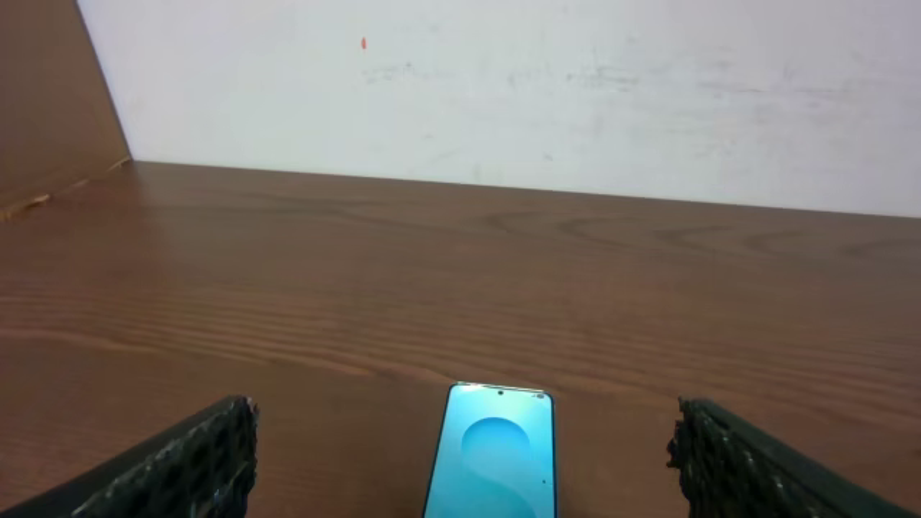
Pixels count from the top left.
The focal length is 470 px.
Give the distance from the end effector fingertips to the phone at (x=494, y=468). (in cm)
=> 18.9 centimetres.
